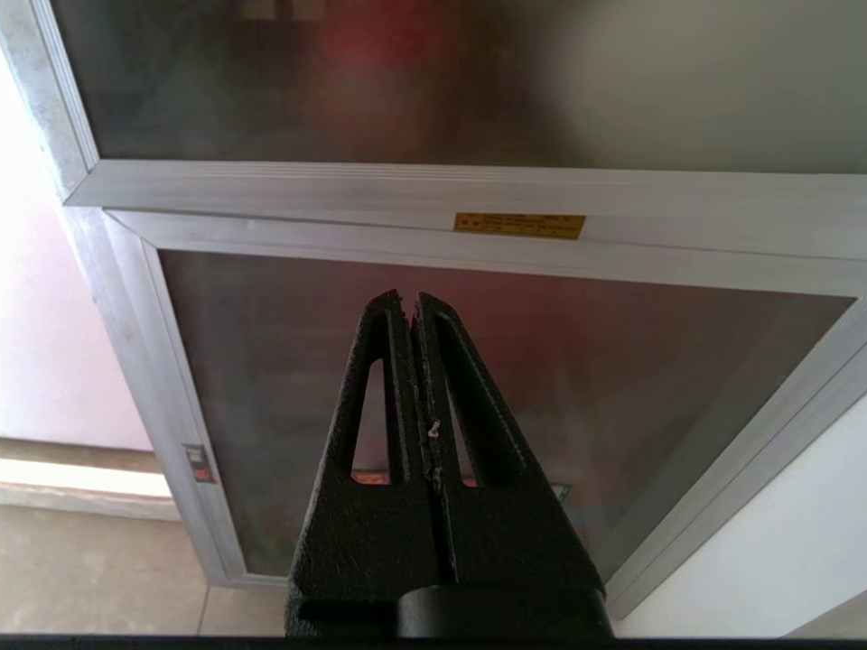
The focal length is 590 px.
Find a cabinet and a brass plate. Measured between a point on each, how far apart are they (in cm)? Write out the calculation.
Cabinet: pixel (501, 193), depth ≈ 39.4 cm
Brass plate: pixel (519, 224), depth ≈ 40.9 cm
Difference across the image ≈ 2.4 cm
Depth difference = 40.9 - 39.4 = 1.5 cm
Straight-line distance = √(difference across the image² + depth difference²) = √(2.4² + 1.5²) = 2.8 cm
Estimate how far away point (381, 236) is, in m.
0.431
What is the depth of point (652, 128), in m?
0.357
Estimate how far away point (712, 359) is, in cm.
49.6
